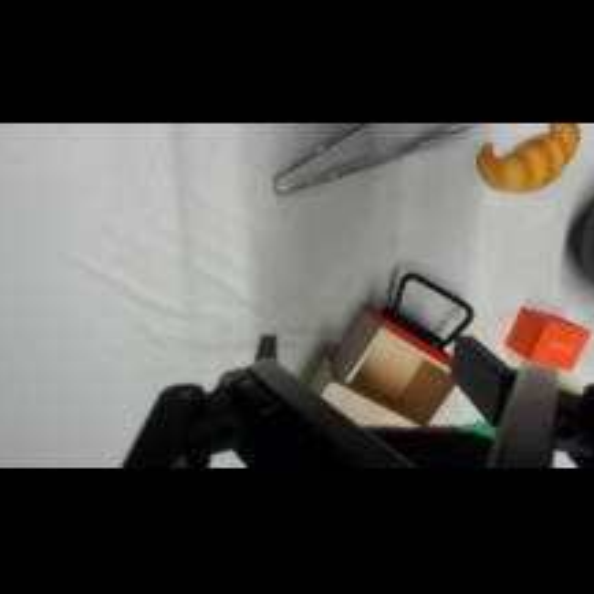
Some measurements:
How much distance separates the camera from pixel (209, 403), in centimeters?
10.5 centimeters.
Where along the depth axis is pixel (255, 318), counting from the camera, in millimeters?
452 millimeters.
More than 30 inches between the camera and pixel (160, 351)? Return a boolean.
False
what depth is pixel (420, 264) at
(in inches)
16.9 inches.
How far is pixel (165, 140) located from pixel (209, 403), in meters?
0.387 meters.
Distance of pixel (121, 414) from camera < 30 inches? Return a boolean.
True
